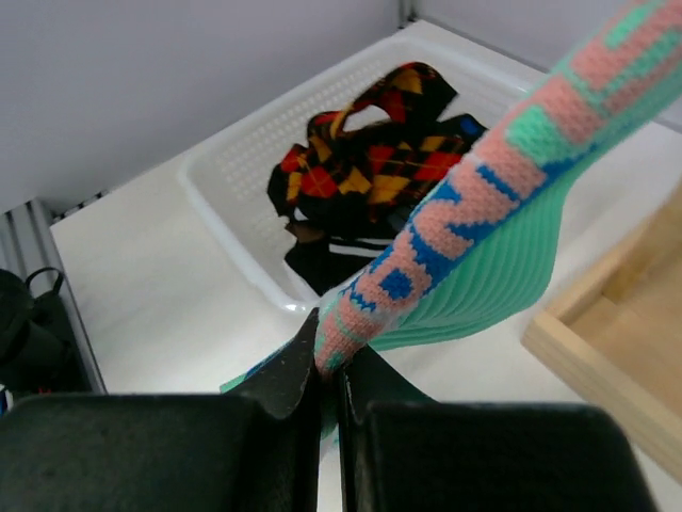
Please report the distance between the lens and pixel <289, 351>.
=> 10.3 cm
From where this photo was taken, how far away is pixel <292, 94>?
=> 49.8 cm
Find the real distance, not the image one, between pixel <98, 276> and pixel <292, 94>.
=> 32.8 cm
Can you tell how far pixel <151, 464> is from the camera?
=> 3.1 cm
